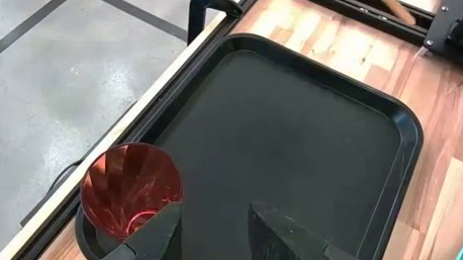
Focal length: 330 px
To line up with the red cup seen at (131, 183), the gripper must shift left.
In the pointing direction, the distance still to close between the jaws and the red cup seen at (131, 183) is 8.6 in.
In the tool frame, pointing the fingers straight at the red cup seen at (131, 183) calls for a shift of 2.8 in to the left and 3.3 in down.
